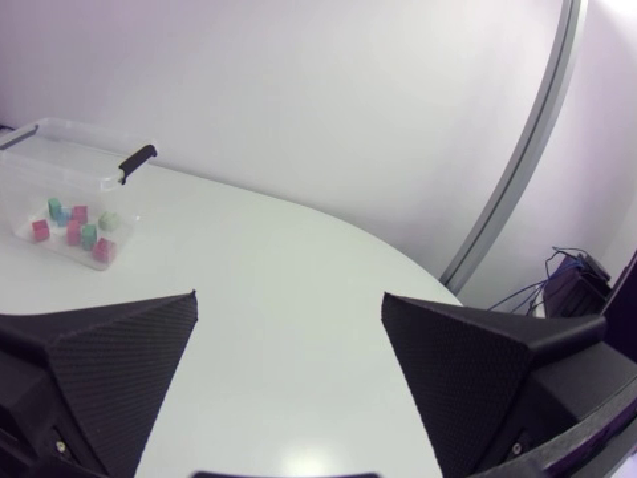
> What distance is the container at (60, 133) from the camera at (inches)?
15.3 in
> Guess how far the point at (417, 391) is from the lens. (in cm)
8.1 cm
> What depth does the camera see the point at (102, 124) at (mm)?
651 mm
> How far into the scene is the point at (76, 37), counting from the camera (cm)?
48.8 cm
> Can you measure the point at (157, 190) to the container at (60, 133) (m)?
0.279 m
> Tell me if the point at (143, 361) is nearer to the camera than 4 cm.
no
